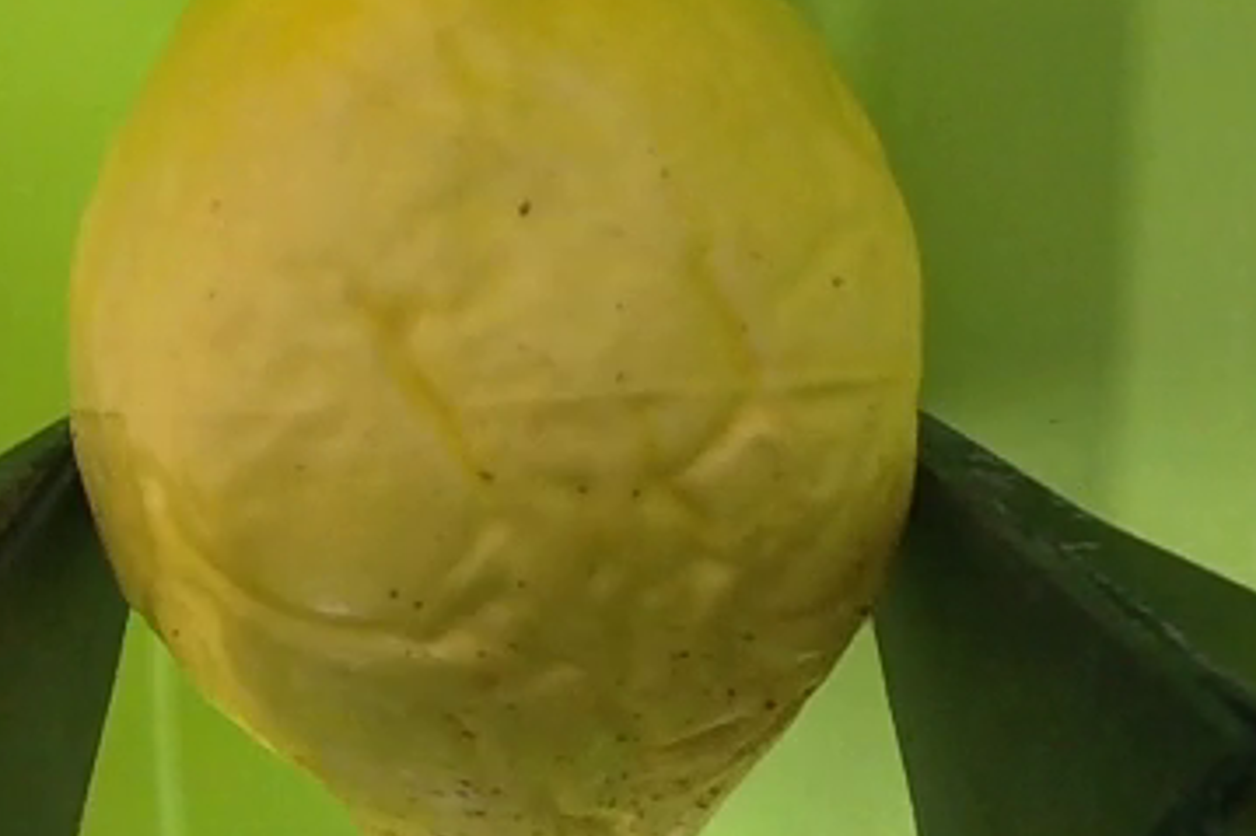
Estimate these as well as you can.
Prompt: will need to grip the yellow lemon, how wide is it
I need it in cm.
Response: 6.7

